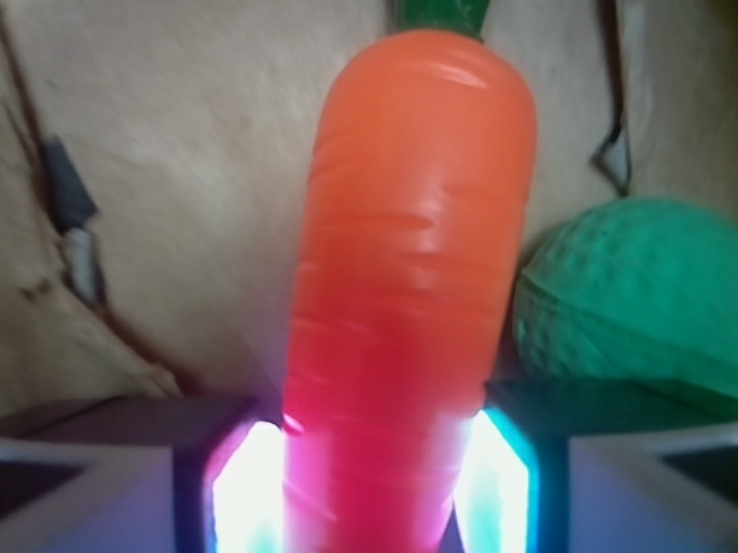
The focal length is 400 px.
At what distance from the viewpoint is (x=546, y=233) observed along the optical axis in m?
0.08

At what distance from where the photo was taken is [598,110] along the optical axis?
0.250 ft

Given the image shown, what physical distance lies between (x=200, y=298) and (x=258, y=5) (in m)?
0.05

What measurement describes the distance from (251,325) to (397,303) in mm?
27

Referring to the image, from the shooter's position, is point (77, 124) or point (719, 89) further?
point (719, 89)

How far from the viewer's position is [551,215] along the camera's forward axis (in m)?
0.08

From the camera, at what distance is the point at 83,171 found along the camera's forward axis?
6.0cm

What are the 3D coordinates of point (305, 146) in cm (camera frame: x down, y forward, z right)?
(-2.2, 6.6, -1.1)

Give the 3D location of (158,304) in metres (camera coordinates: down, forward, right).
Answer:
(0.005, 0.064, -0.035)

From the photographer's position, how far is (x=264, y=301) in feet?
0.22

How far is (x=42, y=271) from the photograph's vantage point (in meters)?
0.06

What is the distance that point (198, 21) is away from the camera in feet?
0.20

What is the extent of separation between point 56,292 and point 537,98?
9.1cm

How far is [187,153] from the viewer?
0.206 feet

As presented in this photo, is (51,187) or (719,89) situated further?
(719,89)

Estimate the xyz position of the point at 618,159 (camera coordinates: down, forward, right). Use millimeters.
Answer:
(-23, 78, 49)

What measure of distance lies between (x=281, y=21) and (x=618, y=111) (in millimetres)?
66

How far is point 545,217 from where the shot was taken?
0.08 m
